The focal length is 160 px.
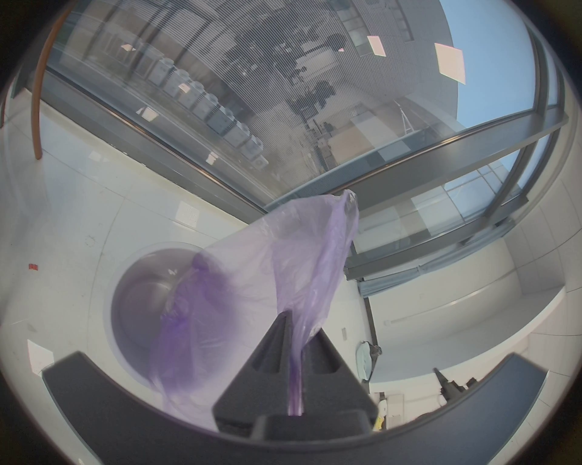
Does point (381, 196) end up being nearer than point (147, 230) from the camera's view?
No

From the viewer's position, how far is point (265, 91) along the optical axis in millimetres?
347

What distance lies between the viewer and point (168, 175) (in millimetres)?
421

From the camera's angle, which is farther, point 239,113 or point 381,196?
point 381,196

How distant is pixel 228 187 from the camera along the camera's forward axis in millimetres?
614

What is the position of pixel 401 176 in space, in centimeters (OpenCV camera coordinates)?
(43.5, -21.7, 51.2)

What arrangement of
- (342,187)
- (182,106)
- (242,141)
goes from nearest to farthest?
(182,106), (242,141), (342,187)

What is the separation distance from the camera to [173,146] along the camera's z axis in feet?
1.369

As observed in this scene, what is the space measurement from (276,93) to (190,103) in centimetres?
25.3

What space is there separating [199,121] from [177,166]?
0.545 ft

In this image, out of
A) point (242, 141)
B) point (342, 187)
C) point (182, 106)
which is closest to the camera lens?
point (182, 106)

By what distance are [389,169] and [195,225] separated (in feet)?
2.537

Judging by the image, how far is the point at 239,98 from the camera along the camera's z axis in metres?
0.352

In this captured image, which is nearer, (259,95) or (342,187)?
(259,95)

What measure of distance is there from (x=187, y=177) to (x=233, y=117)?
0.250 meters

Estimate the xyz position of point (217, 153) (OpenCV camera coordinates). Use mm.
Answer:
(-256, -278, 490)

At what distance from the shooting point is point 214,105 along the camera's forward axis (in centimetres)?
35.0

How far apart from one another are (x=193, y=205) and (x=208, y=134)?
0.252 meters

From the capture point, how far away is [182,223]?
0.452 metres

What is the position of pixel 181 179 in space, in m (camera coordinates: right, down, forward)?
(-0.368, -0.180, 0.453)

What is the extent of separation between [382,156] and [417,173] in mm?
158

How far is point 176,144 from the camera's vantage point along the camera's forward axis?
416mm

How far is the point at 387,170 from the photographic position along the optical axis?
1.816 feet
